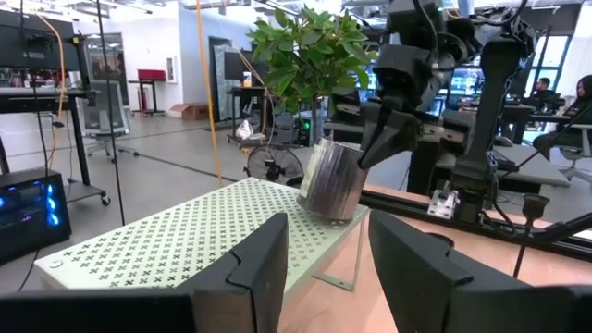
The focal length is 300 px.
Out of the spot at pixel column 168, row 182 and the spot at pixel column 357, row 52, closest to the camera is the spot at pixel column 357, row 52.
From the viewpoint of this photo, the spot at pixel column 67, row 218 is 2.09 m away.
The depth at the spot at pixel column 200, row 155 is 4.23 m.
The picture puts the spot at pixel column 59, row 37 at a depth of 1.98 m.
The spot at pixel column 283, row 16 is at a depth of 0.47 m.
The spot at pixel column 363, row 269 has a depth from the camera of 0.52 m.
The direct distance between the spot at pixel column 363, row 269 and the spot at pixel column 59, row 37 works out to 2.49 m.
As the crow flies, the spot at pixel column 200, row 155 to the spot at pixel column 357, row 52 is 4.05 m.
